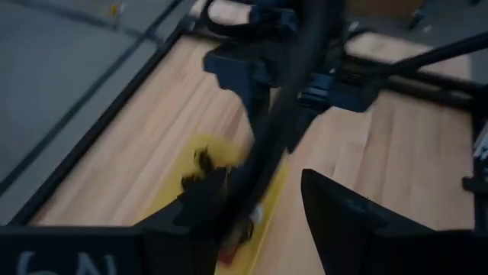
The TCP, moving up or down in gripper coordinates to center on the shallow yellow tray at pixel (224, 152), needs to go 14.0 cm down.
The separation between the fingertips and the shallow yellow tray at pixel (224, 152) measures 39.8 cm.
